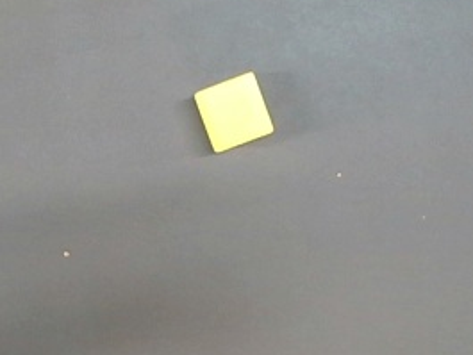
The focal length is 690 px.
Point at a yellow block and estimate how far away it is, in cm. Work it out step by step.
Location: (232, 106)
Endpoints: (203, 124), (263, 101)
Apparent span = sqrt((263 - 203)**2 + (124 - 101)**2) = 64 px
Actual span ~ 4.9 cm
Distance = focal length * actual span / apparent span = 690 * 4.9 / 64 = 52.8 cm
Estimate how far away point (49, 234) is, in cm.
60.2
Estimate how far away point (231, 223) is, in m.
0.597
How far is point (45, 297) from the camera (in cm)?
61.3
